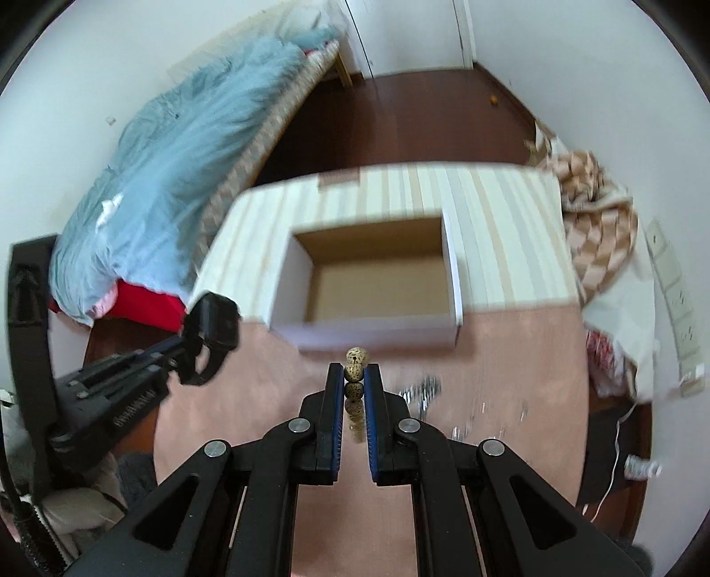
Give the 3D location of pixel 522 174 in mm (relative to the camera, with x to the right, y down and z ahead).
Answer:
(268, -202, 338)

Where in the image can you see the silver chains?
(422, 389)

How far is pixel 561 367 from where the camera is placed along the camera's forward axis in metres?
0.219

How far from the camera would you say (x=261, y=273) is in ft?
1.270

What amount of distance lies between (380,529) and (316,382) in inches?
7.01

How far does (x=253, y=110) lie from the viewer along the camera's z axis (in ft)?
1.995

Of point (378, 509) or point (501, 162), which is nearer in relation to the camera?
point (378, 509)

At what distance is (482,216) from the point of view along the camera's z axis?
0.324m

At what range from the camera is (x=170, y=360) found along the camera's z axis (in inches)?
6.11

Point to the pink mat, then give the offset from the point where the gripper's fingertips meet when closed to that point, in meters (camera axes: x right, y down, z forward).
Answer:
(510, 355), offset (0.161, 0.019, 0.114)

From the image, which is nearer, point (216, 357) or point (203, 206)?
point (216, 357)

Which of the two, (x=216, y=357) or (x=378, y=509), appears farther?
(x=378, y=509)

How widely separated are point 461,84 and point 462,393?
204.9 cm

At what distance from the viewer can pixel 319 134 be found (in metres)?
1.387

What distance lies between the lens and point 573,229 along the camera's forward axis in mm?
522

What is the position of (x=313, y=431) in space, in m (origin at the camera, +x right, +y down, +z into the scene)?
(-0.012, 0.038, 0.074)

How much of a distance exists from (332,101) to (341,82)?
0.353 meters

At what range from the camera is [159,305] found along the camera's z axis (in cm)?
56.5

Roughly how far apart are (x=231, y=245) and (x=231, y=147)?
0.305 meters
